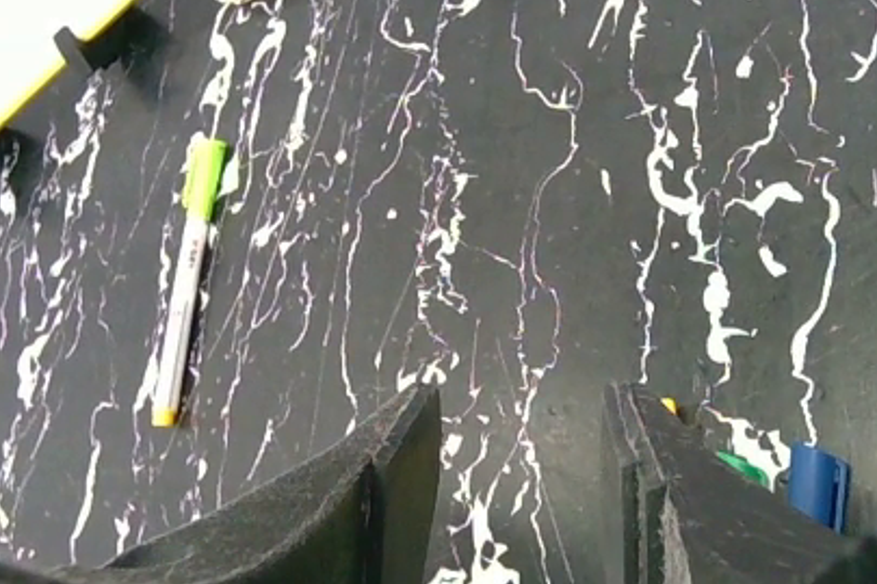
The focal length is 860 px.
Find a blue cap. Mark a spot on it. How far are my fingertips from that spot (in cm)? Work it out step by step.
Where the fingertips would meet: pixel (518, 398), depth ≈ 14.9 cm
Blue cap: pixel (815, 485), depth ≈ 22.3 cm
Forward = object depth − fingertip depth = 22.3 − 14.9 = 7.4 cm
Right of the fingertips ≈ 7.4 cm
Down from the fingertips ≈ 3.1 cm
Distance = √(forward² + right² + down²) = √(7.4² + 7.4² + 3.1²) = 10.9 cm
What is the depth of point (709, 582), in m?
0.060
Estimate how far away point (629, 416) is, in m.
0.122
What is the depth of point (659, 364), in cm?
26.8
